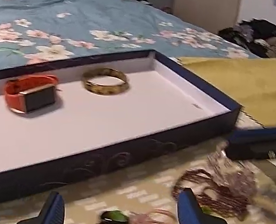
Along the viewing direction, how far away is the dark blue tray at pixel column 100, row 161?
20.7 cm
how far away is the point at column 172, row 109 from the orange watch at pixel column 30, row 94
16.8 cm
What's the additional depth of the orange watch at pixel column 30, row 94 compared with the point at column 200, row 211?
17.2 cm
Camera distance of the point at column 8, row 161?
21.3 cm
Let me know the depth of the point at column 129, row 143.
21.2 cm
camera to the point at column 77, row 83 distance pls
35.2 cm
Depth estimate for the point at column 162, row 171, please.
23.1 cm
